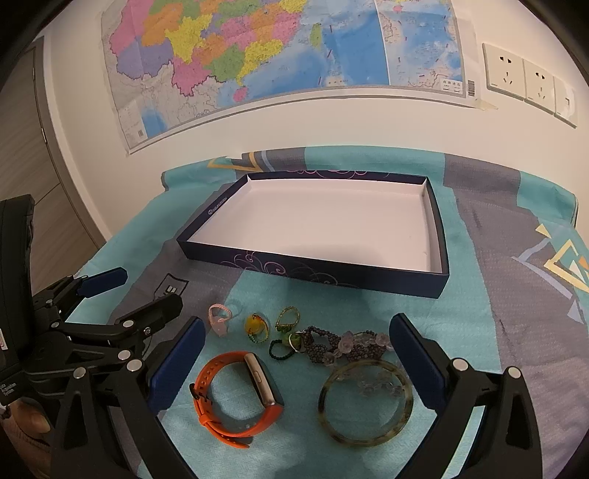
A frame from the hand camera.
1. Okay, how far behind point (137, 268) does point (110, 196) sit?
50.0 centimetres.
2. Give me the depth of point (371, 257).
22.0 centimetres.
3. Can you tell me which is farther away, point (325, 212) or point (358, 343)?
Point (325, 212).
4. From where the camera stands, is point (190, 283) or point (296, 390) closer?
Point (296, 390).
5. how far is it point (358, 343) to point (296, 390)
5.7 centimetres.
6. How far does point (110, 196) sit from point (371, 257)?
115.6 centimetres.
7. What's the as-the-crow-flies distance from point (190, 283) to point (325, 212)?
19.0 centimetres.
